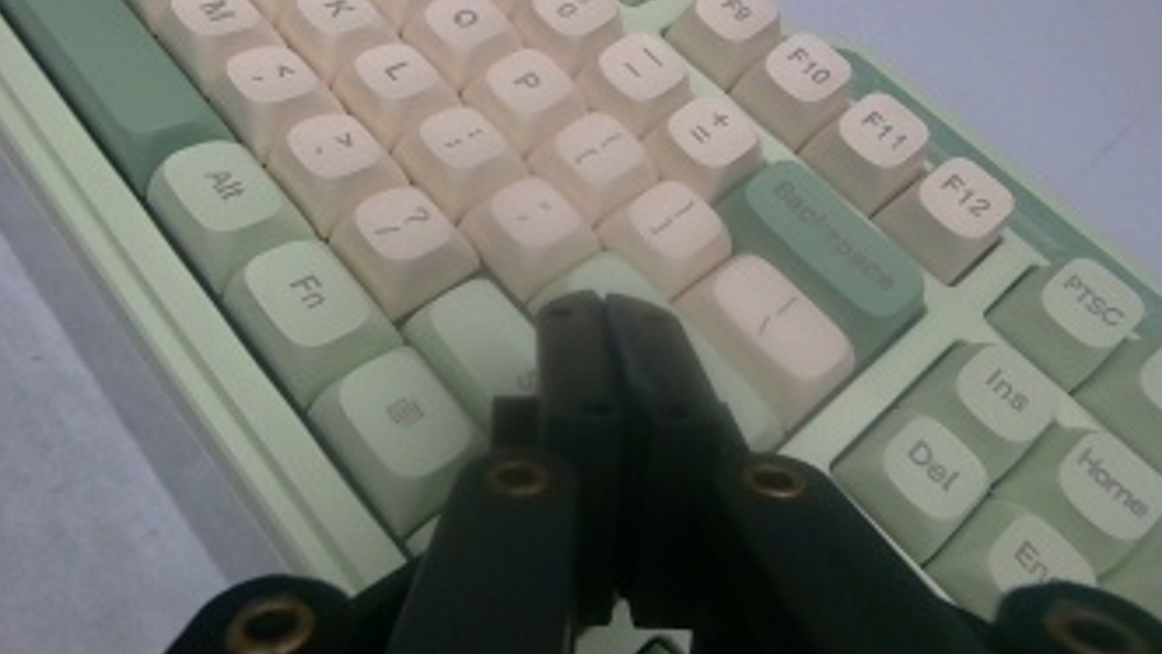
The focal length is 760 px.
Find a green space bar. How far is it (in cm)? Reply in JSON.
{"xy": [138, 103], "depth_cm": 12.2}
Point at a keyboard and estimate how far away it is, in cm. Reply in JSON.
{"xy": [372, 131], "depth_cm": 13.2}
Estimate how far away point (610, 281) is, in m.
0.120
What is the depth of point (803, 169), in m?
0.134
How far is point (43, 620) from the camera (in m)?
0.107
